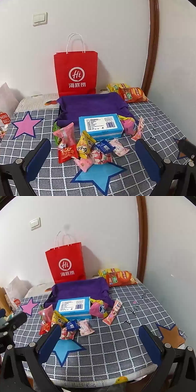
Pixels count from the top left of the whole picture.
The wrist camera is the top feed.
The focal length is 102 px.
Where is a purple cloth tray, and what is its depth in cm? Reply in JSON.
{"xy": [91, 106], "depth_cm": 54.6}
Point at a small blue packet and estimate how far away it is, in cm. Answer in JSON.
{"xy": [105, 146], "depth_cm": 32.6}
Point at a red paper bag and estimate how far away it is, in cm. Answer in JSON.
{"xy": [76, 73], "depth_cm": 51.1}
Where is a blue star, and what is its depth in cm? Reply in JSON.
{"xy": [100, 175], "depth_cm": 26.1}
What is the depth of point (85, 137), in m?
0.323
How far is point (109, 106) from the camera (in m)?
0.550
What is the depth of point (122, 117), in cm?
38.8
